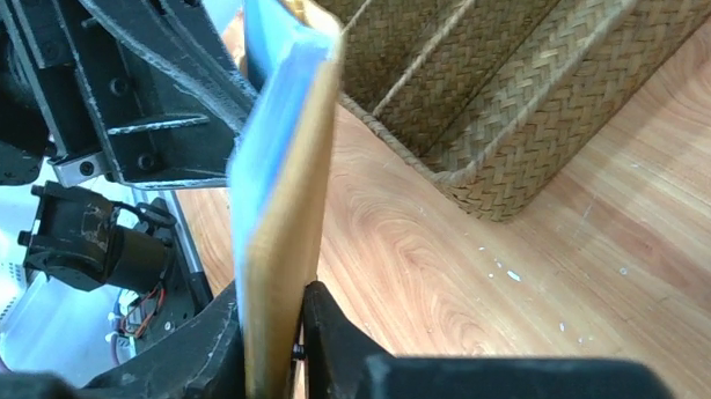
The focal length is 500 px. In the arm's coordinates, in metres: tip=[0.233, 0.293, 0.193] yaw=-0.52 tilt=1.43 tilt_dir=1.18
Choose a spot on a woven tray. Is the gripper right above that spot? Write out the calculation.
Woven tray: at (507, 43)
Where the gripper would land: (512, 378)
Error right in the picture ~ 0.047 m
Error up in the picture ~ 0.203 m
Picture right, in the arm's axes = (cos(yaw), sin(yaw)) = (cos(-0.52), sin(-0.52)) = (0.868, -0.497)
Picture up, in the arm's axes = (-sin(yaw), cos(yaw)) = (0.497, 0.868)
Move = error right * picture right + error up * picture up = 0.047 * (0.868, -0.497) + 0.203 * (0.497, 0.868) = (0.142, 0.153) m
Target = tip + move = (0.233, 0.293) + (0.142, 0.153) = (0.375, 0.446) m
Length of the move = sqrt(0.142**2 + 0.153**2) = 0.209 m
Lined up (within 0.02 m)? 0.209 >= 0.02, so no
